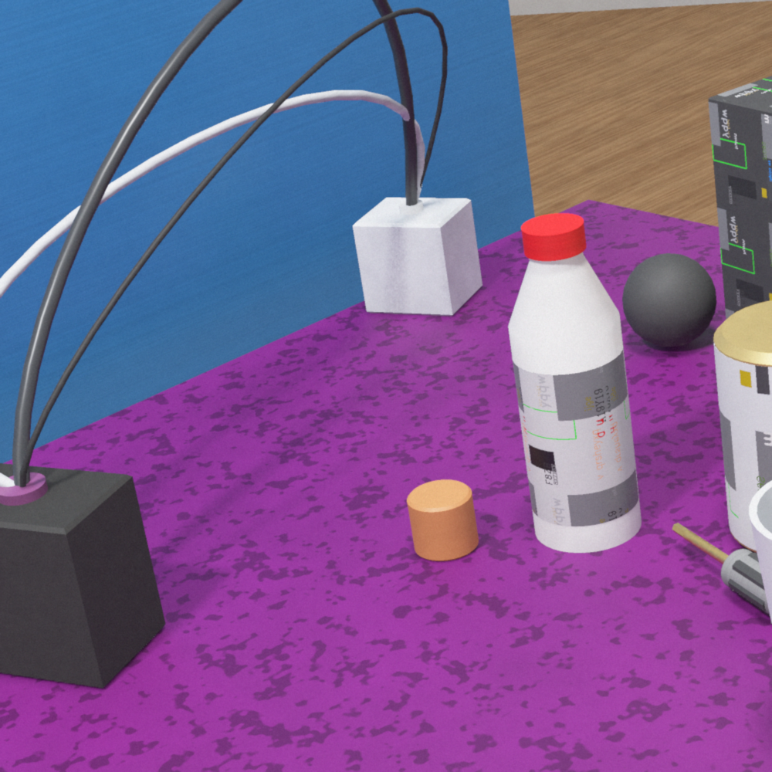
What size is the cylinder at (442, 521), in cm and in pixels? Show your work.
Actual span ≈ 4.2 cm
Edge pixels: (436, 480), (449, 559)
Span in the image = √((449 - 436)² + (559 - 480)²) = 80 px
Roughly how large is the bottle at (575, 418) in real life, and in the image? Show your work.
Actual span ≈ 17.0 cm
Edge pixels: (550, 214), (592, 551)
Span in the image = √((592 - 550)² + (551 - 214)²) = 340 px
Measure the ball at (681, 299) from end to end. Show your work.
Actual span ≈ 5.6 cm
Edge pixels: (622, 299), (716, 299)
Span in the image = 716 - 622 = 94 px
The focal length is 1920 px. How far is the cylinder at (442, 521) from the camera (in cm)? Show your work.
Depth = focal length × actual span / span in the image = 1920 × 4.2 / 80 = 100.8 cm
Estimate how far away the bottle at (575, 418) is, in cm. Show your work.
Depth = focal length × actual span / span in the image = 1920 × 17.0 / 340 = 96.0 cm
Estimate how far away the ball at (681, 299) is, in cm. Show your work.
Depth = focal length × actual span / span in the image = 1920 × 5.6 / 94 = 114.4 cm
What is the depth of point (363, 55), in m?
1.37
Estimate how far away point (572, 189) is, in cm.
338.0
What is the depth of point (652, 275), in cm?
114.8
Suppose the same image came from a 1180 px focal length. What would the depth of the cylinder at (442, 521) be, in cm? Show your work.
Depth = focal length × actual span / span in the image = 1180 × 4.2 / 80 = 62.0 cm
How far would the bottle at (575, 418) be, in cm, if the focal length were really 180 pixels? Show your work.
Depth = focal length × actual span / span in the image = 180 × 17.0 / 340 = 9.0 cm
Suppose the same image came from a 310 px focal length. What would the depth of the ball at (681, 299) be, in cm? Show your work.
Depth = focal length × actual span / span in the image = 310 × 5.6 / 94 = 18.5 cm
